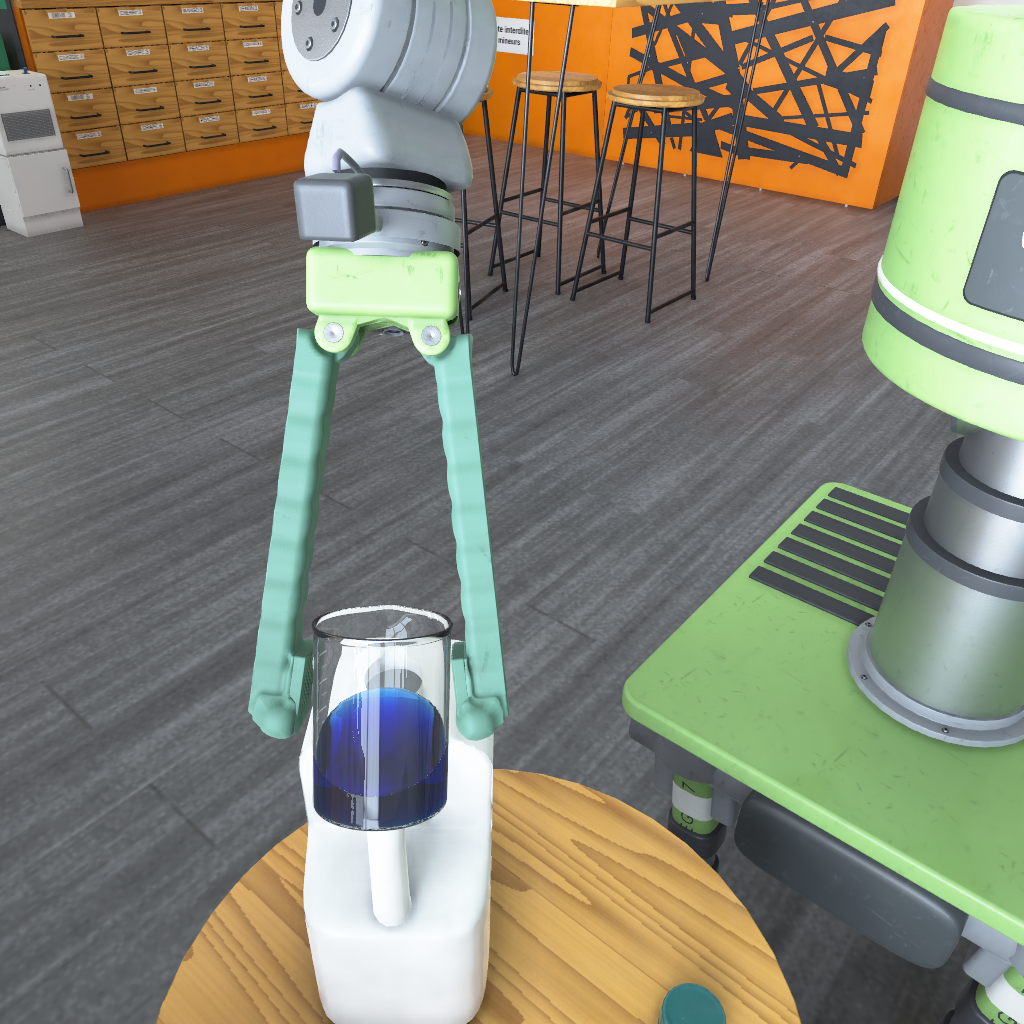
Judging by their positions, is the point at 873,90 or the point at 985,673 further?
the point at 873,90

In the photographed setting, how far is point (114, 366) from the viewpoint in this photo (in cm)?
274.4

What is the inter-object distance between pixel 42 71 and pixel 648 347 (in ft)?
9.96

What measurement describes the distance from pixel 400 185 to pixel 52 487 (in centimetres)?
207.9

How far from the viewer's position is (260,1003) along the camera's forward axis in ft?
2.11

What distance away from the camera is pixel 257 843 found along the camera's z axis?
1322 mm

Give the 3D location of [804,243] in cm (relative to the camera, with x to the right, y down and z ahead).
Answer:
(140.1, -128.6, 410.8)

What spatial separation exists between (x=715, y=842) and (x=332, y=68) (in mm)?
946

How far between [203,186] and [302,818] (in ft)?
13.77

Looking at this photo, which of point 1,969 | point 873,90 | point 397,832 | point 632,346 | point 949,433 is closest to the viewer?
point 397,832

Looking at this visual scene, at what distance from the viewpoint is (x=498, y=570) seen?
1.91 meters

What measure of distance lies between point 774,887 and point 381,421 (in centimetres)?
164.6

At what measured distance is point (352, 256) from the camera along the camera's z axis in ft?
1.27

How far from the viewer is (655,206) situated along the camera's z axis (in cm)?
300.4

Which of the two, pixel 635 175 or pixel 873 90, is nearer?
pixel 635 175

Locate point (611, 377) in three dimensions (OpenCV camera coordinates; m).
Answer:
(0.322, -0.436, 2.778)

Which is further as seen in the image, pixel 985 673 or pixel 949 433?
pixel 949 433

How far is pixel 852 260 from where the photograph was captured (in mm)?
3903

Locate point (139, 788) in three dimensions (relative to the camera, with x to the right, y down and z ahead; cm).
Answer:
(-60.8, 45.1, 140.1)

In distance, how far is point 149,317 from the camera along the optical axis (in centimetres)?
309.8

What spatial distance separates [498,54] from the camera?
5.74 m

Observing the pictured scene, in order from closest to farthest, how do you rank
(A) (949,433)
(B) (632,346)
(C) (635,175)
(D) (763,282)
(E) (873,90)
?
1. (A) (949,433)
2. (B) (632,346)
3. (C) (635,175)
4. (D) (763,282)
5. (E) (873,90)

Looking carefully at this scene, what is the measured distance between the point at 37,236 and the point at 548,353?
8.360 feet
